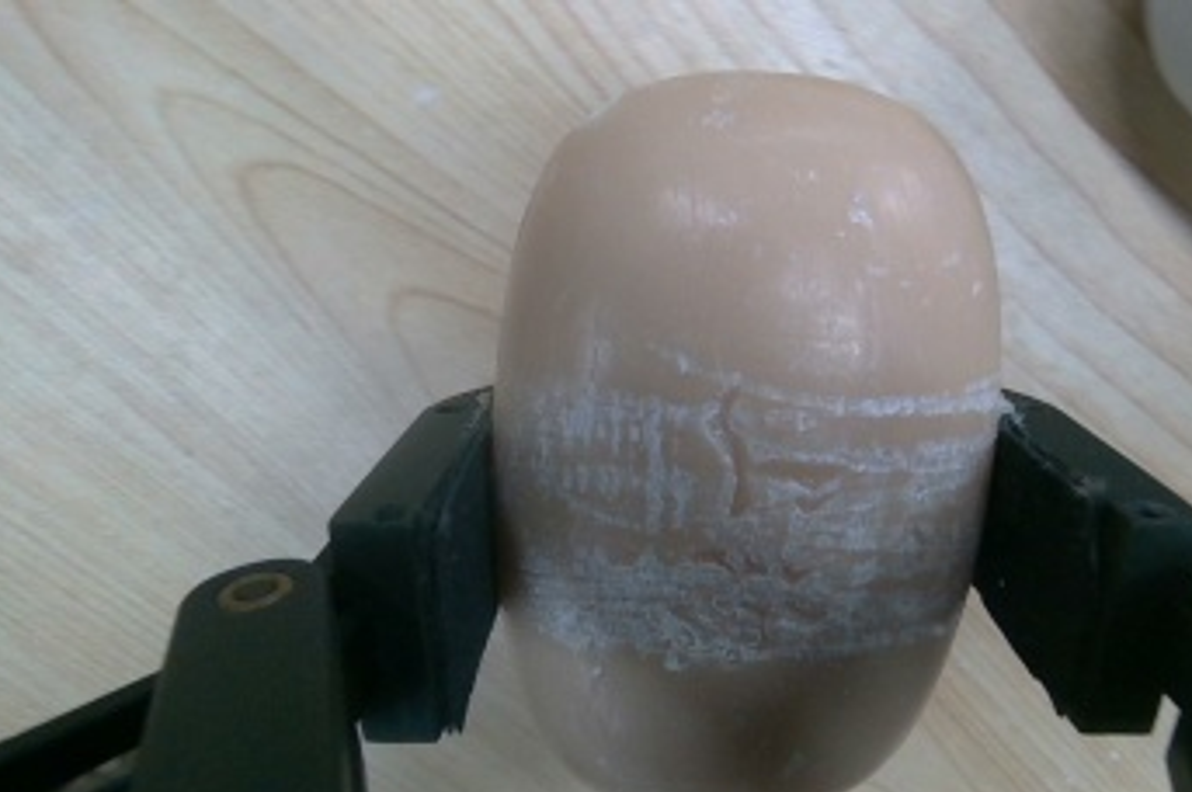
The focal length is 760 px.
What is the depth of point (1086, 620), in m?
0.07
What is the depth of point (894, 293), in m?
0.07
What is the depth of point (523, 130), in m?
0.12
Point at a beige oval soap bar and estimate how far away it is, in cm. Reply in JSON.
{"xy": [748, 401], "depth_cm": 7.0}
